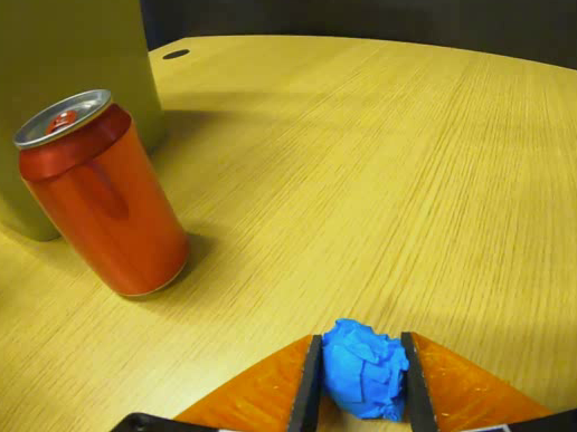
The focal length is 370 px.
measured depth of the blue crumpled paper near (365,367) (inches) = 4.6
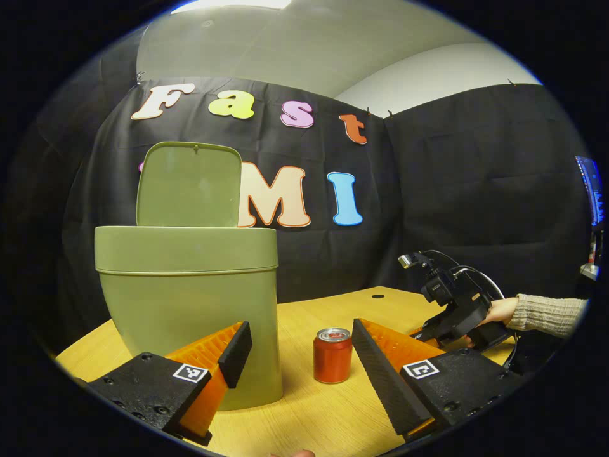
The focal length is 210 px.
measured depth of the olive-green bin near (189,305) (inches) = 5.0
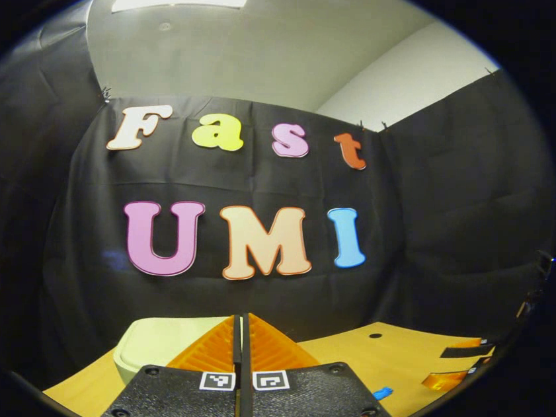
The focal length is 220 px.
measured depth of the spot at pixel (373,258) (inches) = 35.0
